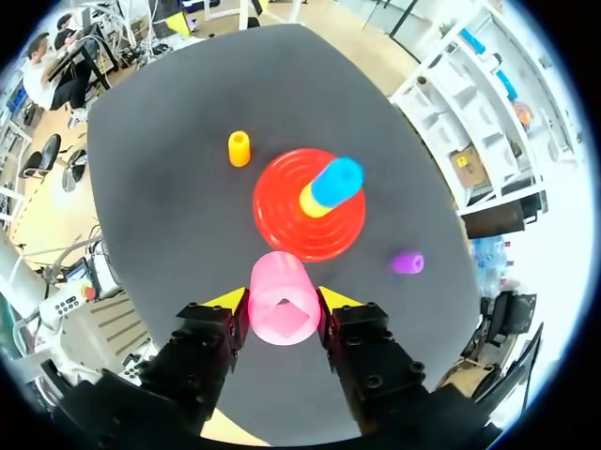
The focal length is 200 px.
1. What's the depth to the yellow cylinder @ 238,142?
25.6 centimeters.
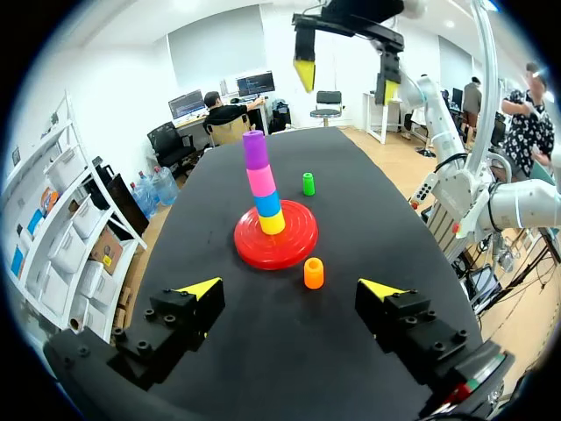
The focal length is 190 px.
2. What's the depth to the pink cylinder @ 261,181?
28.4 centimeters.
